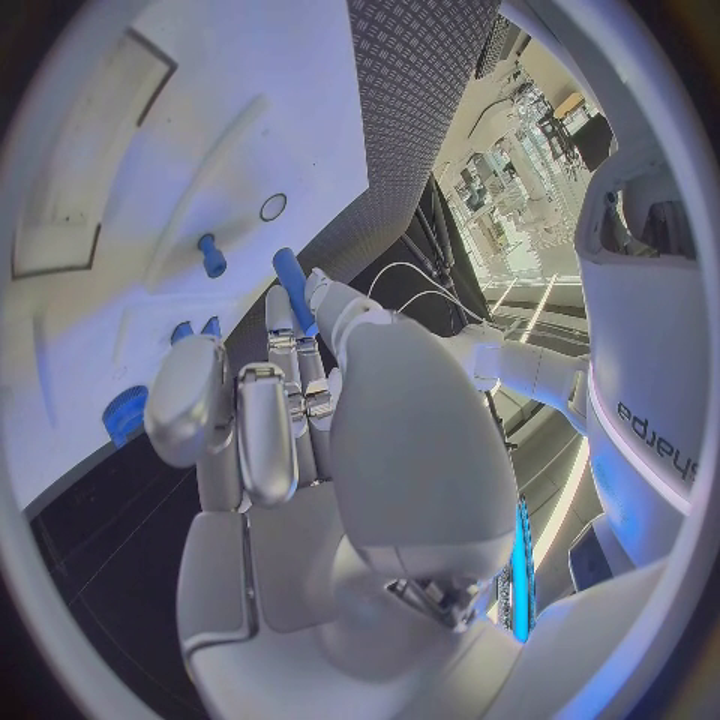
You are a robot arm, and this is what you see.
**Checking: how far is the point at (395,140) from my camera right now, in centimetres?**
It's 15.1 cm away.

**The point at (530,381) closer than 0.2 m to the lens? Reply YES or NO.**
NO

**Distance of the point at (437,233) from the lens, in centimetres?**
It's 60.6 cm away.

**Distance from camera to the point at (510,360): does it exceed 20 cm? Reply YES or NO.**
YES

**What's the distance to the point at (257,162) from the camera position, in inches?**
I'd say 3.4 in.

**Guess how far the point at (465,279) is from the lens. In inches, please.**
It's 52.6 in away.

